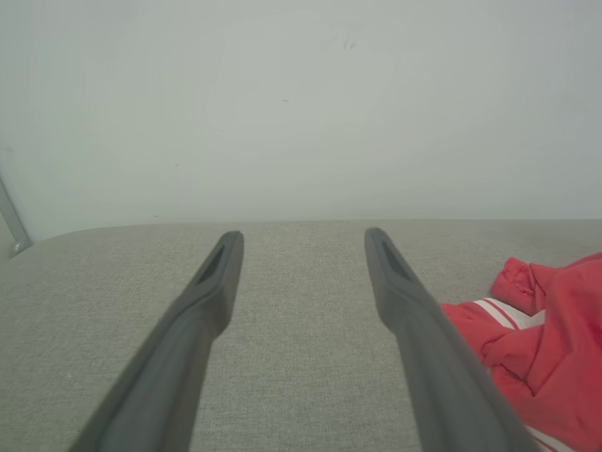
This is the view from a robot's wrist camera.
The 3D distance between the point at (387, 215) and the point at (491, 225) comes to 22cm.
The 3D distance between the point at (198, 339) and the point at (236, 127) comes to 54cm.
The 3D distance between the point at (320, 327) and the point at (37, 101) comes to 61cm.
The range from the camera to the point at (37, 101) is 53cm.
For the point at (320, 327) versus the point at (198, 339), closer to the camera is the point at (198, 339).
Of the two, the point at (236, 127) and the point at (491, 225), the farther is the point at (236, 127).
